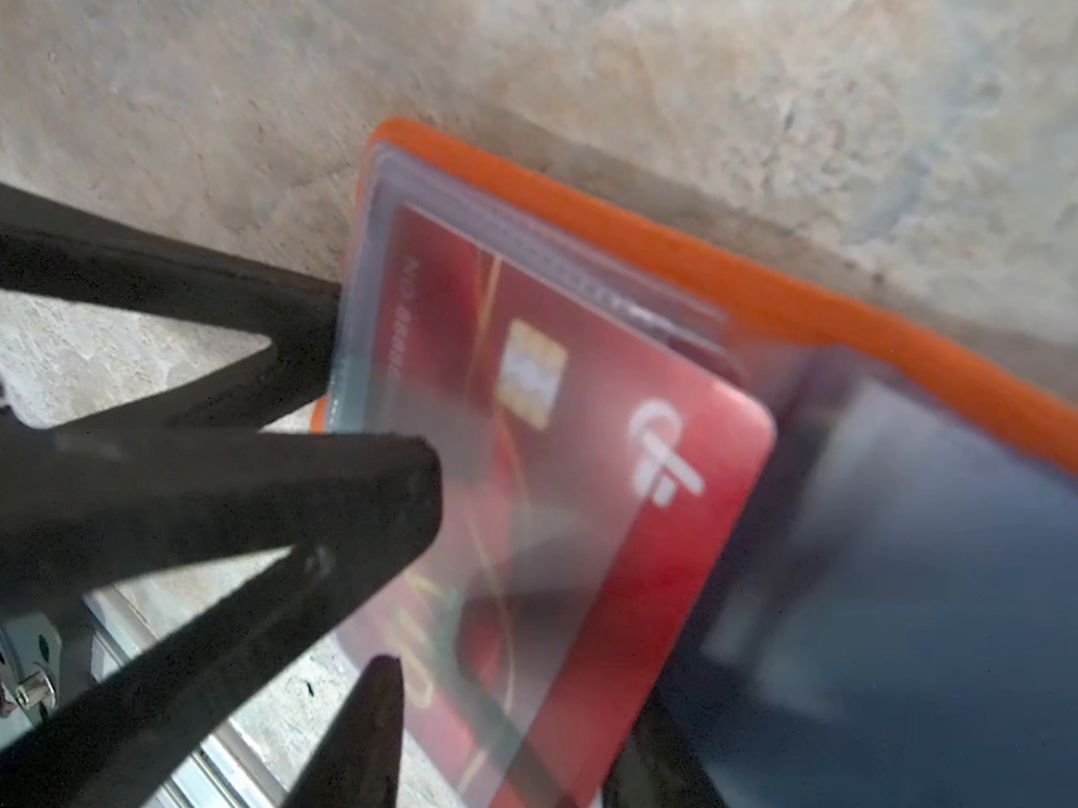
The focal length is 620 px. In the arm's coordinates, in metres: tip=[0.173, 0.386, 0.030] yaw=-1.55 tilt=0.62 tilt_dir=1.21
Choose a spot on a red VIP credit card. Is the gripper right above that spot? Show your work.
Red VIP credit card: pixel (604, 448)
Where the gripper would land: (482, 693)
Gap right in the picture: about 0.020 m
Gap up in the picture: about 0.044 m
Picture right, in the arm's axes = (cos(yaw), sin(yaw)) = (cos(-1.55), sin(-1.55)) = (0.021, -1.000)
Picture up, in the arm's axes = (-sin(yaw), cos(yaw)) = (1.000, 0.021)
Move = gap right * picture right + gap up * picture up = 0.020 * (0.021, -1.000) + 0.044 * (1.000, 0.021) = (0.044, -0.019) m
Target = tip + move = (0.173, 0.386) + (0.044, -0.019) = (0.217, 0.367) m
Length of the move = sqrt(0.044^2 + (-0.019)^2) = 0.048 m
Lined up (within 0.02 m)? 0.048 >= 0.02, so no
